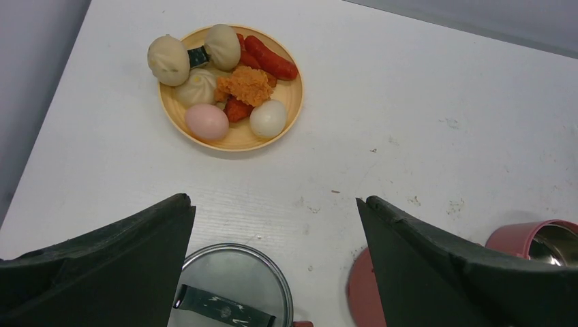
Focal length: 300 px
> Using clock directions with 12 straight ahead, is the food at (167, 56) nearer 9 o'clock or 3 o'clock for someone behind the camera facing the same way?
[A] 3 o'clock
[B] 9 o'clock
B
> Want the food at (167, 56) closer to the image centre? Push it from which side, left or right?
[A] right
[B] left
B
